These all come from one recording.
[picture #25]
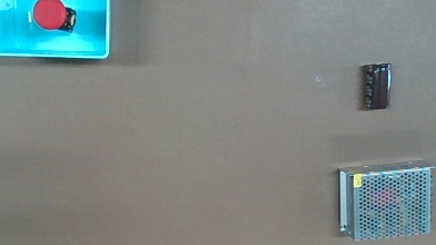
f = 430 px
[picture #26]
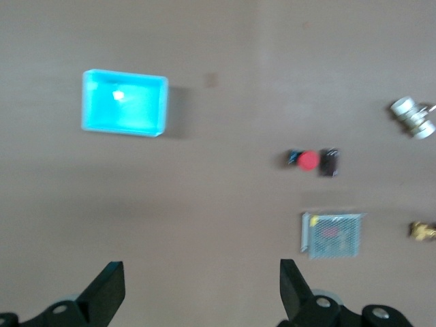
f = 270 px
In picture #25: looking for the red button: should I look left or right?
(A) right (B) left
(B)
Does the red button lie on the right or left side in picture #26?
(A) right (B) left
(A)
